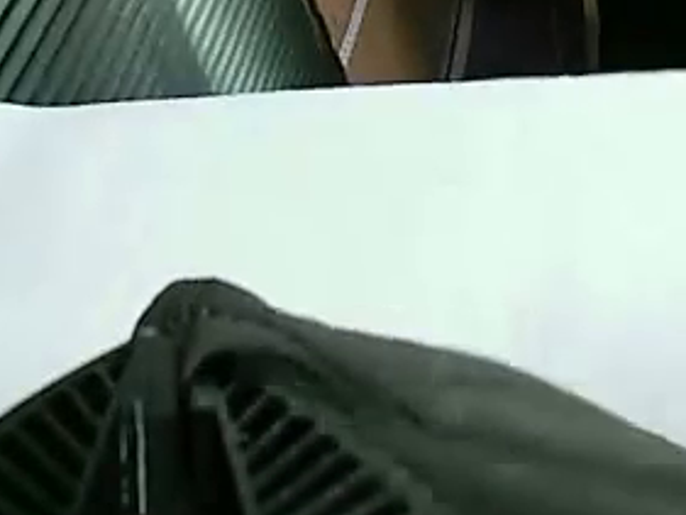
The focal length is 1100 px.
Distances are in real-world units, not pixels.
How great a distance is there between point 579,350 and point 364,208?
137 millimetres

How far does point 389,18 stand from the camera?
1686 mm

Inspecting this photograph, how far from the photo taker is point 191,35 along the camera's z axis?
46.66 inches

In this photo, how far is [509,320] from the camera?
0.51 metres

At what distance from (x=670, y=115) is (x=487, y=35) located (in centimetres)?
123.0

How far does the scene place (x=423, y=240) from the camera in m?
0.55

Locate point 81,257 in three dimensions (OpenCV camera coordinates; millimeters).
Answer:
(-144, 0, 599)

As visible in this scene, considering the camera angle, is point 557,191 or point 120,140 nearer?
point 557,191

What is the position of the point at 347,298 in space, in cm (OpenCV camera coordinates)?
(0.2, 2.0, 53.6)

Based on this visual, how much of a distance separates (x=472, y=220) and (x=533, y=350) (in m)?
0.08

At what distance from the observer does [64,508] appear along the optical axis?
101mm

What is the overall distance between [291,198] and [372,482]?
0.49 metres

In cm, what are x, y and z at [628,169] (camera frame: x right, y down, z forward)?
(13.7, -4.3, 54.7)

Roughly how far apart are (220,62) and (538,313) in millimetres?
821

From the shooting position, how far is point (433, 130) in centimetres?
59.7

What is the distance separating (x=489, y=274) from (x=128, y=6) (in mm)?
655

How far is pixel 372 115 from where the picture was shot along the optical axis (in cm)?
61.7

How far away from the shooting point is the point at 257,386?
12.0cm

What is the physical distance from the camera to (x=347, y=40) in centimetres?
154.0
